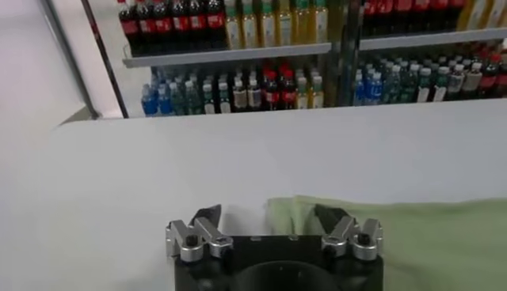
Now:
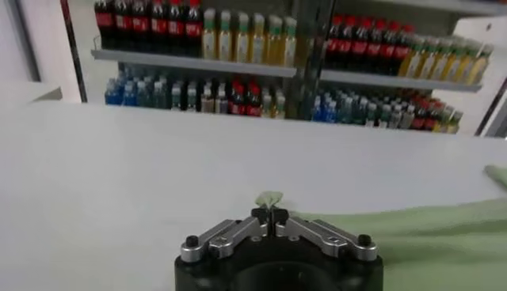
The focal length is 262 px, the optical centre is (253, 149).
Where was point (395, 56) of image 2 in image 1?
[452, 5]
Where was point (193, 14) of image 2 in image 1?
[213, 4]
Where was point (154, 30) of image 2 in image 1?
[177, 28]
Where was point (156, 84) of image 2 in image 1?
[187, 83]
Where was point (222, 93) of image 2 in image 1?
[253, 82]
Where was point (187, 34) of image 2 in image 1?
[210, 26]
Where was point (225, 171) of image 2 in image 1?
[252, 186]
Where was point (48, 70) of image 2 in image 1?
[93, 84]
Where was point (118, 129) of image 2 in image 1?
[137, 147]
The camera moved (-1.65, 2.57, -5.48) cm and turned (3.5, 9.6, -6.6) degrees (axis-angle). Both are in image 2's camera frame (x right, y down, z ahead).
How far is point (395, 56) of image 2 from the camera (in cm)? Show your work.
Same point in image 1: (452, 5)
Lens distortion: small
Corrected for the turn = (452, 5) rotated by (-3.5, -9.6, 6.6) degrees = (398, 57)
Shift in x = 398 - 395 = 3 px, too small to triangulate
Depth ≈ 123.4 cm
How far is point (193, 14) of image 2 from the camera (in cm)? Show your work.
Same point in image 1: (213, 4)
Lens distortion: small
Corrected for the turn = (213, 4) rotated by (-3.5, -9.6, 6.6) degrees = (185, 14)
Shift in x = 185 - 193 = -8 px, too small to triangulate
Depth ≈ 108.7 cm
